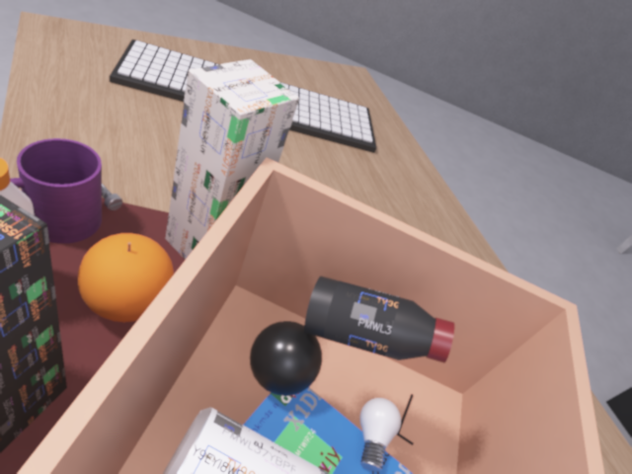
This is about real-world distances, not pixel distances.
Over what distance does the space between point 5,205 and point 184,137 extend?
0.642ft

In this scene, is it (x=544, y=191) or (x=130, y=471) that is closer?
(x=130, y=471)

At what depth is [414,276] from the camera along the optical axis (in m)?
0.420

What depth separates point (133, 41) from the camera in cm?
76.6

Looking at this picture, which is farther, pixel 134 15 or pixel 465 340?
pixel 134 15

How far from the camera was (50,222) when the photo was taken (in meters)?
0.454

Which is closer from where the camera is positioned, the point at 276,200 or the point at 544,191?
the point at 276,200

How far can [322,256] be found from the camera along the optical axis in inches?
17.33

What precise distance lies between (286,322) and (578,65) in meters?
2.575

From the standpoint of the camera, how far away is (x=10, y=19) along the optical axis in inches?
70.90

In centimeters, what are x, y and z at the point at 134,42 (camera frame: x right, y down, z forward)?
(-30.2, -32.4, 76.5)

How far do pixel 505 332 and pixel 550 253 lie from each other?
65.43 inches

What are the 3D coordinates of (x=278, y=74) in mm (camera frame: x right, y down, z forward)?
(-71, -312, 881)

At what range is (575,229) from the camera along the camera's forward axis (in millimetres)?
2089

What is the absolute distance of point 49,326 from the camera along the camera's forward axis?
30.7cm

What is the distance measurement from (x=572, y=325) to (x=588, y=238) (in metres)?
1.975

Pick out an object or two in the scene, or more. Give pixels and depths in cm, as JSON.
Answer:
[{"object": "ball", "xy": [285, 358], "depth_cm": 33.1}, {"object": "bulb", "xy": [377, 431], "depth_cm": 34.7}, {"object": "box", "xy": [223, 143], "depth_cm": 38.8}, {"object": "bottle", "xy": [376, 322], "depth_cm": 31.8}]

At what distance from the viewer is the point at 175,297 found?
0.278 m
